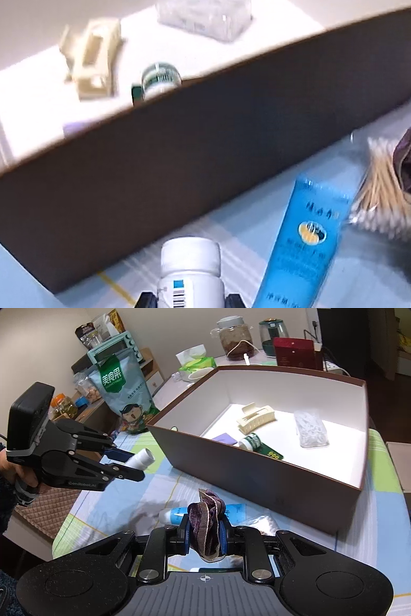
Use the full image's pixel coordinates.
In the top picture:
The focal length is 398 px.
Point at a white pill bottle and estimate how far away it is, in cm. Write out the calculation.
Location: (190, 298)
Edge pixels: (158, 298), (224, 297)
Apparent size = √((224 - 158)² + (298 - 297)²) = 66 px
True size ≈ 2.5 cm
Distance from the camera = focal length × true size / apparent size = 398 × 2.5 / 66 = 15.1 cm
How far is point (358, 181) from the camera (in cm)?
27.5
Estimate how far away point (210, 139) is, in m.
0.202
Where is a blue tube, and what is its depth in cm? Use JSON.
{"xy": [303, 258], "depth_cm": 22.8}
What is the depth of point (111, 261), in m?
0.245
